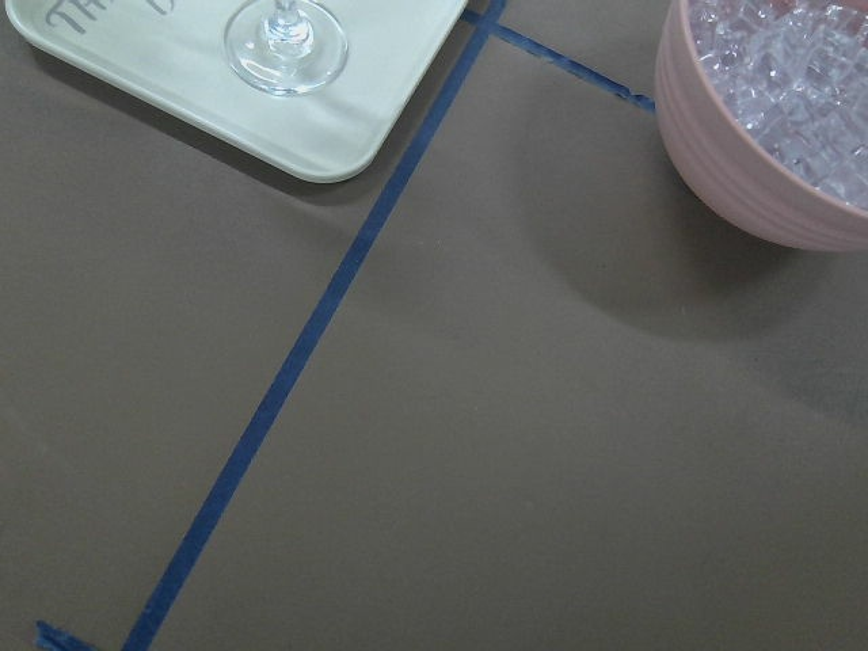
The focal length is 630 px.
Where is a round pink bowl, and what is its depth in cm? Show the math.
Location: (730, 172)
Endpoints: (658, 58), (821, 250)
Apparent size = √((821 - 658)² + (250 - 58)²) = 252 px
Physical size ≈ 13.1 cm
Distance = focal length · physical size / apparent size = 630 · 13.1 / 252 = 32.8 cm
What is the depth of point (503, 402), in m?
0.326
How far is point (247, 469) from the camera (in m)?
0.298
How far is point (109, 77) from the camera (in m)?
0.336
